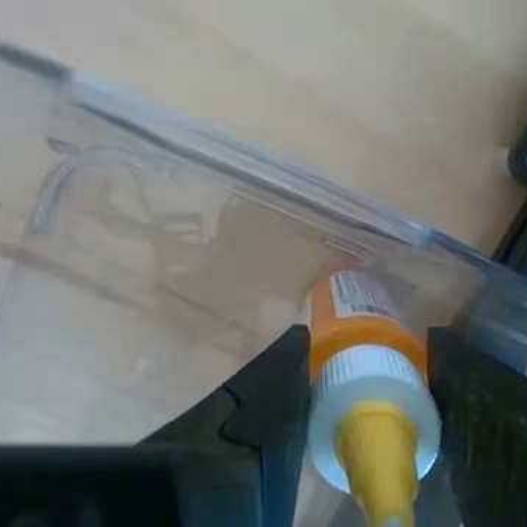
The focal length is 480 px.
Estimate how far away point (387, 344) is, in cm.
10.3
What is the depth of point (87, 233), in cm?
18.0
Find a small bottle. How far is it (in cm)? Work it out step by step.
Position in the image: (374, 431)
Edge pixels: (314, 398), (432, 398)
Span in pixels = 432 − 314 = 118 px
Real span ≈ 2.2 cm
Depth = focal length × real span / span in pixels = 480 × 2.2 / 118 = 8.9 cm
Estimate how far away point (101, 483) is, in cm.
3.5
